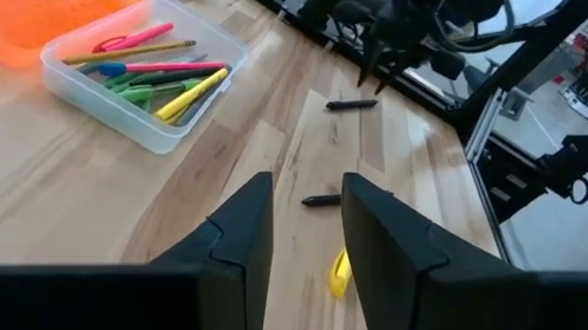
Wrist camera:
Input: After a pan to centre the green pen at pixel (141, 91) that goes twice as far as needed, on which side of centre does the green pen at pixel (141, 91) end up, left or right?
Output: Right.
Input: Once the picture is rotated 180 degrees, which would have the larger top-origin y pixel value, the pink pen at pixel (121, 41) or the green pen at pixel (141, 91)?
Output: The pink pen.
